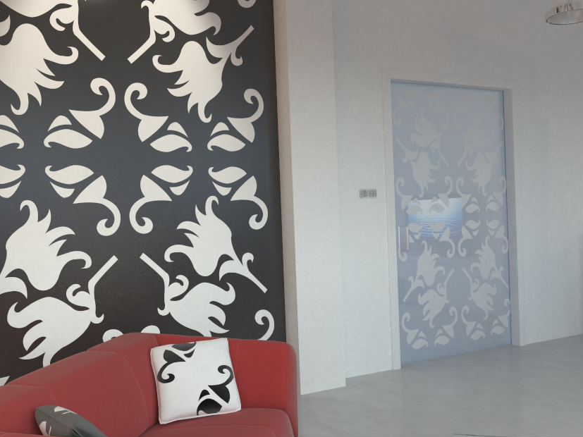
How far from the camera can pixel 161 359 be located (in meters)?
3.08

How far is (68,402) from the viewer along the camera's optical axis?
2416mm

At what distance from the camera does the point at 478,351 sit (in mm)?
5844

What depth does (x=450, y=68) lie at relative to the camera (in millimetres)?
5650

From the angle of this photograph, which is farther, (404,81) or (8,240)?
(404,81)

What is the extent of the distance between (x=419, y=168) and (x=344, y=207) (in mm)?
930

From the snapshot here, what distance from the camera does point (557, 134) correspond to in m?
6.30

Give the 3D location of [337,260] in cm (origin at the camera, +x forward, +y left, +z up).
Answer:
(482, -35, -32)

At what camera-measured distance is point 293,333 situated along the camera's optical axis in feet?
15.5

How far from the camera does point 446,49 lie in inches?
222

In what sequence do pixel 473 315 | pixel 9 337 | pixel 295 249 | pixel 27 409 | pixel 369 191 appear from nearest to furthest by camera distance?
pixel 27 409, pixel 9 337, pixel 295 249, pixel 369 191, pixel 473 315

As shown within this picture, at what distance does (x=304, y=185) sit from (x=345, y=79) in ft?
3.42

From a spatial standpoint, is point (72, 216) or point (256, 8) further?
point (256, 8)

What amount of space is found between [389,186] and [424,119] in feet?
2.59

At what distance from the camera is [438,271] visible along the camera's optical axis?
567cm

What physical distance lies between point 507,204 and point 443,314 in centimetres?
130

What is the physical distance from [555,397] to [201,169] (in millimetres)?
2968

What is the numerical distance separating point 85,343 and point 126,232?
78 cm

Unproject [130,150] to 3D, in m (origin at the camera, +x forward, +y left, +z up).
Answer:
(4.28, 1.10, 0.46)

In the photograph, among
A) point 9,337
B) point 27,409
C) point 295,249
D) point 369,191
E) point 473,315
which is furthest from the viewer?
point 473,315

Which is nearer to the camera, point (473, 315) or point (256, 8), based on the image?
point (256, 8)

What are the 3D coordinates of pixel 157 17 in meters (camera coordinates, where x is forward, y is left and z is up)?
(4.38, 0.93, 1.40)

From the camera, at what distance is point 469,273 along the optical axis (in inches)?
230
